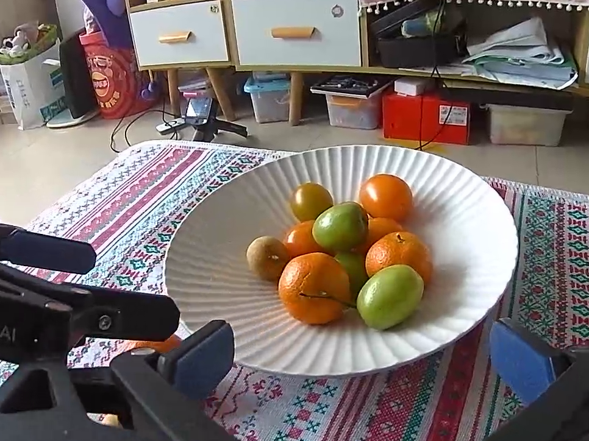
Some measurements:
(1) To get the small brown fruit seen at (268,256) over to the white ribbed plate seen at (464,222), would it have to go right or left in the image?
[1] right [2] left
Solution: 1
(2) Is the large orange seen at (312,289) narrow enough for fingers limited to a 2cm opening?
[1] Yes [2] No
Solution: 2
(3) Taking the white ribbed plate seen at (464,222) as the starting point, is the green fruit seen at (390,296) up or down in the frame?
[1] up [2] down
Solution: 2
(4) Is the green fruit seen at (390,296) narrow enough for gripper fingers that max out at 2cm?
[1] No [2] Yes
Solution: 1
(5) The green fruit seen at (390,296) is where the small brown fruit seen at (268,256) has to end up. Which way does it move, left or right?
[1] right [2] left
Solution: 1
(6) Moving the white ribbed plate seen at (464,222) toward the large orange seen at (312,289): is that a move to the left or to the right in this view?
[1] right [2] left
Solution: 2
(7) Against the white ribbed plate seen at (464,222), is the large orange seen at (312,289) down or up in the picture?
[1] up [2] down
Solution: 2
